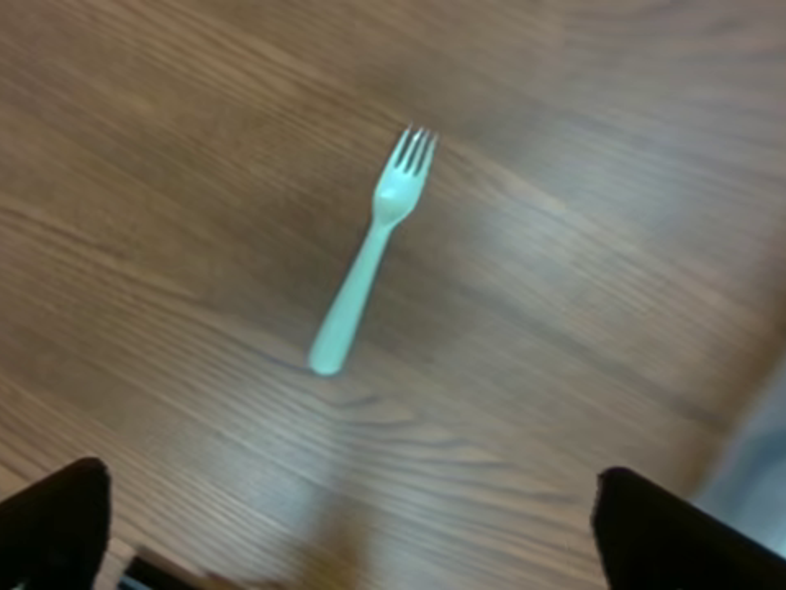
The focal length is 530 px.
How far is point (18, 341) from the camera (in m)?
0.375
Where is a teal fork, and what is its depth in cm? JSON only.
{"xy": [400, 186], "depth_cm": 31.1}
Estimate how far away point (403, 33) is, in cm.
30.3
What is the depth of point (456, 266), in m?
0.324
